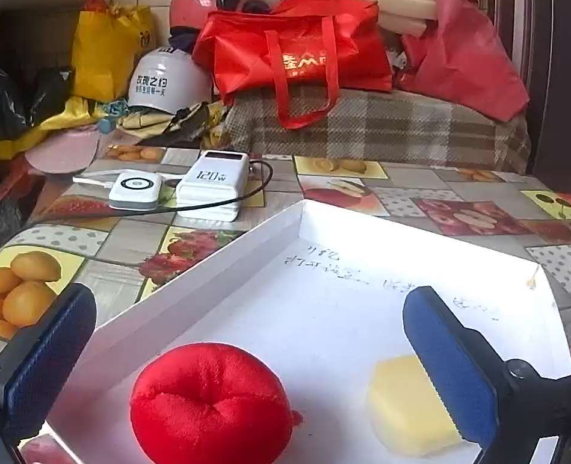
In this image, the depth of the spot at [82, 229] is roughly 13.0 inches.
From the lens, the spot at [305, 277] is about 12.4 inches away.
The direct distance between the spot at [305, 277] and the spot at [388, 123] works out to 21.8 inches.
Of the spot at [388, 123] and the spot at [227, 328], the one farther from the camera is the spot at [388, 123].
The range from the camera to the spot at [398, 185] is 22.5 inches.
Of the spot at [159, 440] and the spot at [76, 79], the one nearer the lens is the spot at [159, 440].
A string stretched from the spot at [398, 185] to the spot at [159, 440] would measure 20.7 inches.
